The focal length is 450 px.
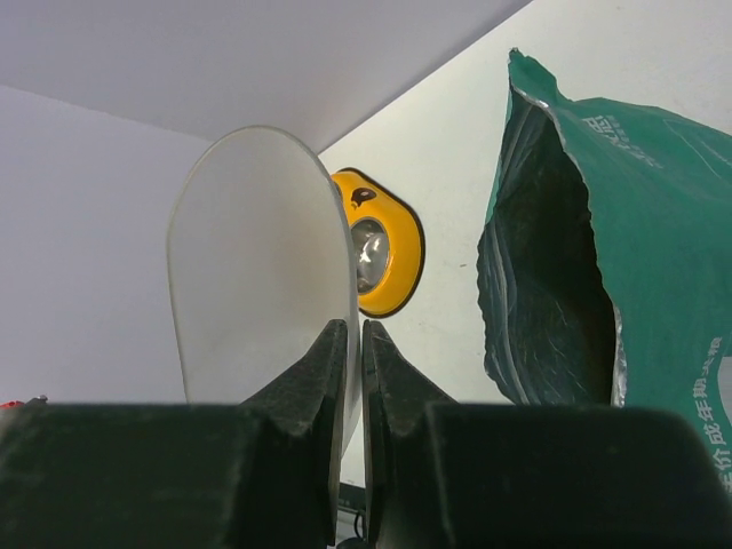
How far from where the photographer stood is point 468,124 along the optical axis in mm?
701

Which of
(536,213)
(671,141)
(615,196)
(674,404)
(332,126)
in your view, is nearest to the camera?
(615,196)

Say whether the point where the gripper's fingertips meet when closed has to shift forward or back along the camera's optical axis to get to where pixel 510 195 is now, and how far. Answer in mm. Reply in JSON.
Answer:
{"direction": "forward", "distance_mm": 61}

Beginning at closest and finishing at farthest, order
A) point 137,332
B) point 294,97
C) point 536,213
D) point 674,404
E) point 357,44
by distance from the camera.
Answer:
point 674,404 < point 536,213 < point 357,44 < point 137,332 < point 294,97

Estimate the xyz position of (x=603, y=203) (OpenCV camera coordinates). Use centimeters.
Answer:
(7.7, -2.3, 14.4)

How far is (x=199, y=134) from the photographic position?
936 mm

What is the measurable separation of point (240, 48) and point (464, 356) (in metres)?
0.592

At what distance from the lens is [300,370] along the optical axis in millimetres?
99

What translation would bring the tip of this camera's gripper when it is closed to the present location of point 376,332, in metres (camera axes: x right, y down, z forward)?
(0.007, -0.002, -0.019)

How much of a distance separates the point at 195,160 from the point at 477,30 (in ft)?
1.940

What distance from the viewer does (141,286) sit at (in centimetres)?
80.3

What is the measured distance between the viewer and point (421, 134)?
0.785 m

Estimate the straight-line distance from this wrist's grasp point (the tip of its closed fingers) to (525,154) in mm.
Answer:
121

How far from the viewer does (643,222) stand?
149 millimetres

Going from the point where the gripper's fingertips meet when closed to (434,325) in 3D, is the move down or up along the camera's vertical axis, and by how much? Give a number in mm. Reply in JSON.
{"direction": "down", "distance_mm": 63}

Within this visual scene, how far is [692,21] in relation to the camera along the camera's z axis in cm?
47.0

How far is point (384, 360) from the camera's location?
0.104 meters

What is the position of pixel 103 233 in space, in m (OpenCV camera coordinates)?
(-0.456, -0.069, 0.783)

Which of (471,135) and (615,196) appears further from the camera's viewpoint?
(471,135)

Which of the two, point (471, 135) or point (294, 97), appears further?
point (294, 97)

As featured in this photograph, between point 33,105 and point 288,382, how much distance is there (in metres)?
0.918

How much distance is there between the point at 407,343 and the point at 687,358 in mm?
588

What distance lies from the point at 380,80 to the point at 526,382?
2.421 ft

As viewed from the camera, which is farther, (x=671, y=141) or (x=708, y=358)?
(x=671, y=141)

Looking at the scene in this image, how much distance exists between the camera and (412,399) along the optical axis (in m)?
0.082

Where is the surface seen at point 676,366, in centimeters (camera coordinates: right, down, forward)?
(11.3, 3.4, 16.1)

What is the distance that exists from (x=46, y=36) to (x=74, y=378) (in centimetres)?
52.2
